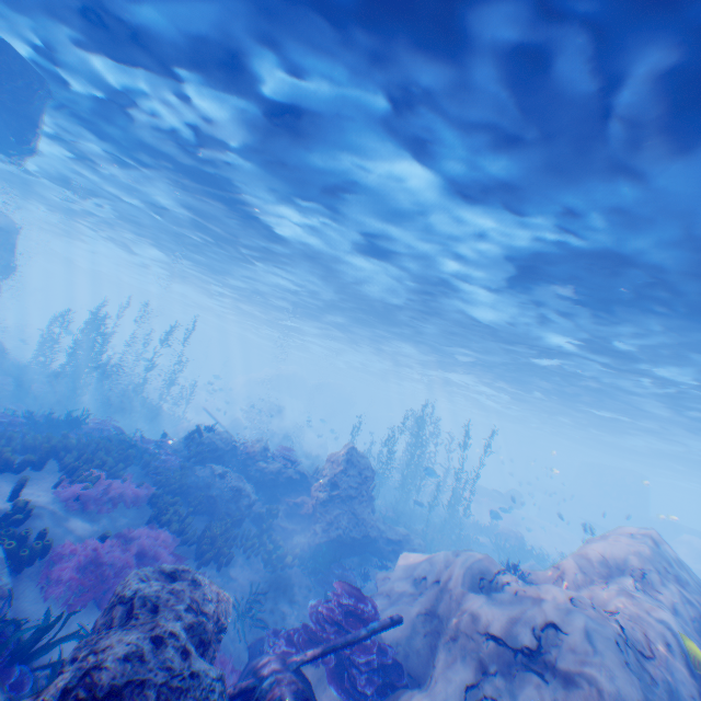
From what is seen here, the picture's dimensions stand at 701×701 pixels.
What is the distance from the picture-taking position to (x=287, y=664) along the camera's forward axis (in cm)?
527

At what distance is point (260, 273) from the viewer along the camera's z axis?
2386 centimetres

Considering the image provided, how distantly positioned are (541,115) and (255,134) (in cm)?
767

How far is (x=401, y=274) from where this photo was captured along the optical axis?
642 inches

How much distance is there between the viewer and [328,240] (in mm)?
15539

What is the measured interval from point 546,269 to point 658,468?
172ft

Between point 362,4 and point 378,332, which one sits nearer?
point 362,4

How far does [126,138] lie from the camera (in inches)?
518

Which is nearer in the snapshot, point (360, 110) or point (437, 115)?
point (437, 115)

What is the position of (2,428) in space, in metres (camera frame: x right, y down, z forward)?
(-11.60, 2.61, 11.70)

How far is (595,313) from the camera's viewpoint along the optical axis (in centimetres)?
1369

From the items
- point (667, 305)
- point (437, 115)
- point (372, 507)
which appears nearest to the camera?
point (437, 115)

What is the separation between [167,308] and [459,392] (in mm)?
54981

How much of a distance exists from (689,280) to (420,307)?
11.2m

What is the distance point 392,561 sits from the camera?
1432cm

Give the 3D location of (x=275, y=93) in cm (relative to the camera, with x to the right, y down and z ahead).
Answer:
(-187, -639, 873)

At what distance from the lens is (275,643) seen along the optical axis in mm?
7148

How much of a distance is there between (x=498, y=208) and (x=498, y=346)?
1306 cm

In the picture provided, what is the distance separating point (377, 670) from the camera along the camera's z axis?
6789 mm

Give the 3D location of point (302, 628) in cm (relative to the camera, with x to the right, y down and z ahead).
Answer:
(-102, 597, 754)

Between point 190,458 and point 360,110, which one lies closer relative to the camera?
point 360,110

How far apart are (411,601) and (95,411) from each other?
22505 millimetres

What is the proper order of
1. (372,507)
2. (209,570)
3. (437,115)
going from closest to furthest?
(437,115) < (209,570) < (372,507)
